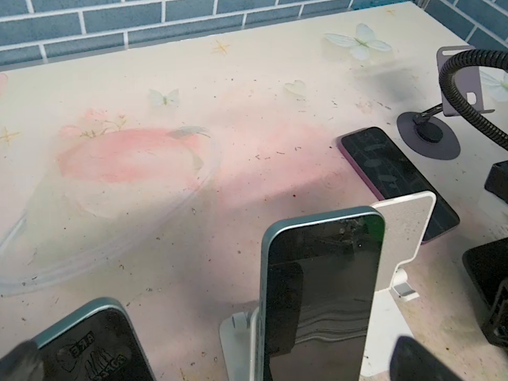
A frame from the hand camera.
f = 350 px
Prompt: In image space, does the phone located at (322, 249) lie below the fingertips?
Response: no

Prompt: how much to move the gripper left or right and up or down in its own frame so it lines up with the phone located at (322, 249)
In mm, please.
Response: right by 61 mm / down by 42 mm

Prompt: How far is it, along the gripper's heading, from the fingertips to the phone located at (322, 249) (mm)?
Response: 85 mm

